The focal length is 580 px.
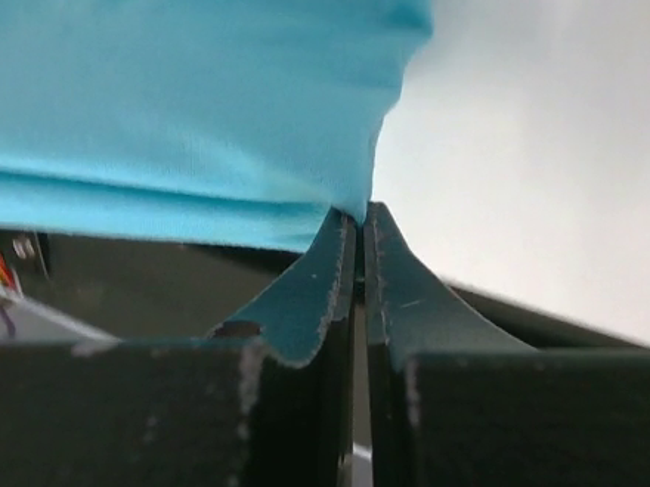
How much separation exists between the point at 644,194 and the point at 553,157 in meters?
0.04

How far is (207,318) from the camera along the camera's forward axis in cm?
39.3

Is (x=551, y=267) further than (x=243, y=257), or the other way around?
(x=243, y=257)

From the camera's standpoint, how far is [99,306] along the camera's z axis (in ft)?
1.48

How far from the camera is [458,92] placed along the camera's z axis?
0.858 ft

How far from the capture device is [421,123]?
0.28 m

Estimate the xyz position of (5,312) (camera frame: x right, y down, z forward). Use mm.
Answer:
(-272, 57, 509)

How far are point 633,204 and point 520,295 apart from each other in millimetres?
72

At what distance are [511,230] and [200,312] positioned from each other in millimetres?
217

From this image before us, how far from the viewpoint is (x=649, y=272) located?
0.25m

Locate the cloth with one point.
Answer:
[148, 101]

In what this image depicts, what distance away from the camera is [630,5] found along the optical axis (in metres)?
0.21

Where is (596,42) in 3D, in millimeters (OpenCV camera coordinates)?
(114, -84, 226)

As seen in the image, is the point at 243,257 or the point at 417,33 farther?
the point at 243,257

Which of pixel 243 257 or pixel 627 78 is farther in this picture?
pixel 243 257

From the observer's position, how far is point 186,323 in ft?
1.33

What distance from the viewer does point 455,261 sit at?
0.30 m

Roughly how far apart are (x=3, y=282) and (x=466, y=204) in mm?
406
